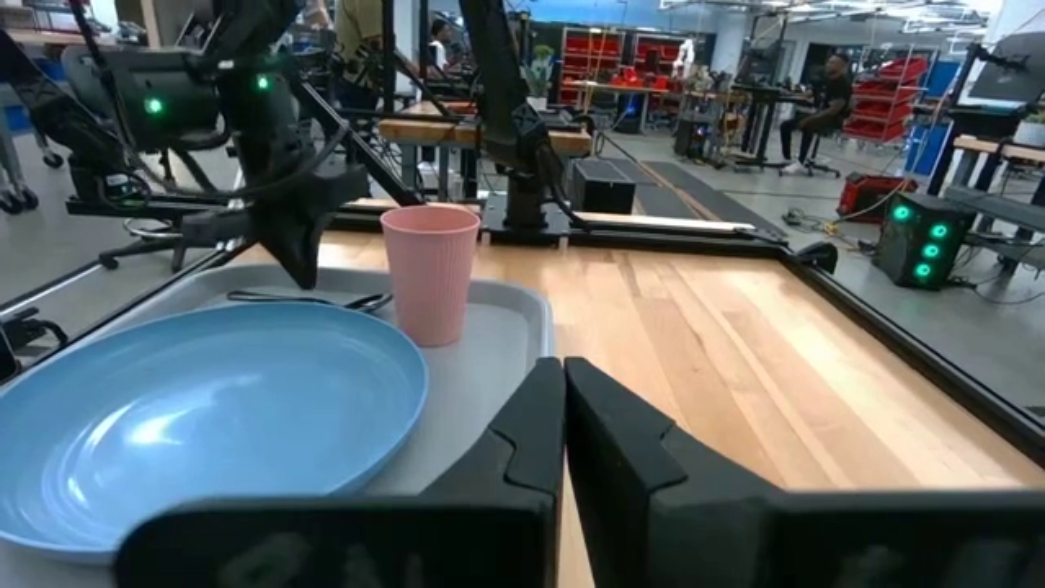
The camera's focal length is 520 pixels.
**Question:** which one closer to camera, the plate located at (249, 400) or the cup located at (422, 291)?
**Answer:** the plate

**Question:** How far does the cup located at (422, 291) extend at its longest in cm?
**Answer:** 12.3 centimetres

**Question:** is the cup located at (422, 291) thinner than 10 centimetres across
**Answer:** yes

